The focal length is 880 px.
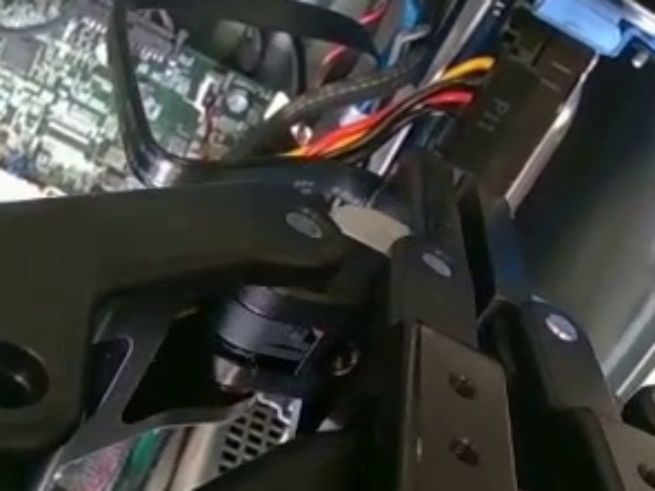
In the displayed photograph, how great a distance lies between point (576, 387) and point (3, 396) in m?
0.067

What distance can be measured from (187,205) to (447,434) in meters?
0.041

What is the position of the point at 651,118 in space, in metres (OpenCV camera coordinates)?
(0.089, -0.035, 0.235)

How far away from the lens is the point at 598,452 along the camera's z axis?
9.3cm

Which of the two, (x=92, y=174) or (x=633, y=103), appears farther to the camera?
(x=92, y=174)

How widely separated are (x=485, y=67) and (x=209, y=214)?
0.078m

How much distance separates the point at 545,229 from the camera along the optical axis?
264 millimetres

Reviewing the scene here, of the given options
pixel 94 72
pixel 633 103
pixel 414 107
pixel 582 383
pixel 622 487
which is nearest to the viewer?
pixel 622 487

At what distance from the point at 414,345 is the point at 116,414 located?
1.35 inches

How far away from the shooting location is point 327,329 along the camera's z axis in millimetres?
111

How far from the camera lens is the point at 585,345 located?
121 mm

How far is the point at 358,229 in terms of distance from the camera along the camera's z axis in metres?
0.123

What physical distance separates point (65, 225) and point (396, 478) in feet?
0.139

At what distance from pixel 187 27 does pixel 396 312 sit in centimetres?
22.4

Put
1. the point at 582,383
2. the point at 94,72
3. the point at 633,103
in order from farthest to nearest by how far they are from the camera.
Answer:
the point at 94,72
the point at 633,103
the point at 582,383

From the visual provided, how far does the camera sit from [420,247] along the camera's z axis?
0.125 meters

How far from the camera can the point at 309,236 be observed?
0.113 m

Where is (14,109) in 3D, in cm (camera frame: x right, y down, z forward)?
(-10.9, -4.8, 32.1)

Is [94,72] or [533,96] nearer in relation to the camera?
[533,96]

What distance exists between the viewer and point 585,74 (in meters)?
0.168

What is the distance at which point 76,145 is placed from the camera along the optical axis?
0.324 metres

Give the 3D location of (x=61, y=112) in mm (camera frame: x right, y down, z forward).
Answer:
(-93, -47, 320)

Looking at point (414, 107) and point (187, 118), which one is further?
point (187, 118)
